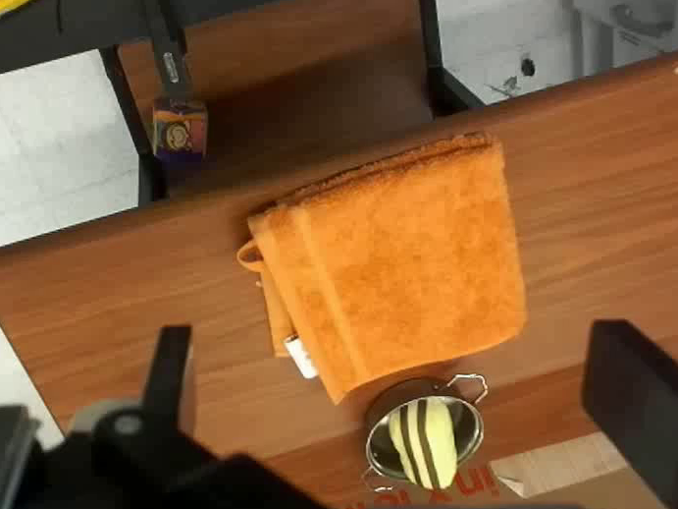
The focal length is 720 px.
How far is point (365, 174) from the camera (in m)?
0.491
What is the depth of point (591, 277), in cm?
59.6
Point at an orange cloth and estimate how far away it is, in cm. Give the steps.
Location: (406, 273)
Edges: (268, 313), (514, 224)
Apparent size = sqrt((514 - 268)**2 + (313 - 224)**2) = 262 px
True size ~ 19.4 cm
Depth = focal length * true size / apparent size = 720 * 19.4 / 262 = 53.3 cm
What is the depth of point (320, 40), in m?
1.128
